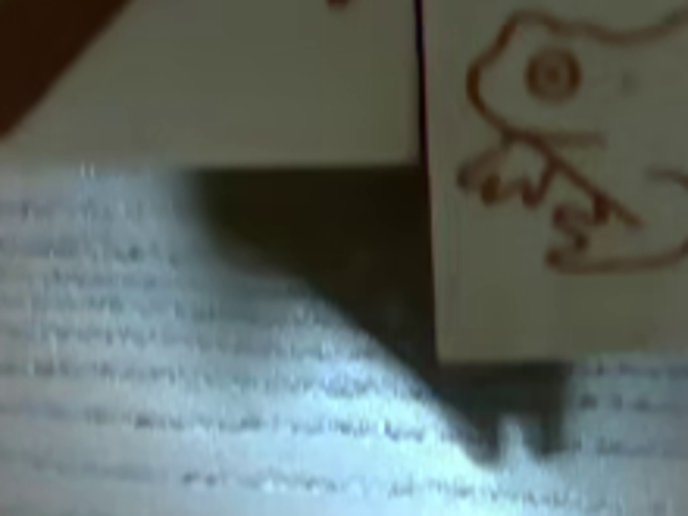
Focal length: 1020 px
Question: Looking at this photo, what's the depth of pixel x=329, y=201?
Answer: About 9.1 centimeters from the camera.

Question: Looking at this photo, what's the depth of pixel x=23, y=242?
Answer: About 9.6 centimeters from the camera.

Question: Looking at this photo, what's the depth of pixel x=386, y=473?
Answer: About 10.5 centimeters from the camera.

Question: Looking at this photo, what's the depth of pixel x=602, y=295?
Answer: About 6.1 centimeters from the camera.

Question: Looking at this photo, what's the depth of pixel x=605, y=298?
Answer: About 6.1 centimeters from the camera.

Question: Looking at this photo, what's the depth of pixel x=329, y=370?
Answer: About 9.9 centimeters from the camera.

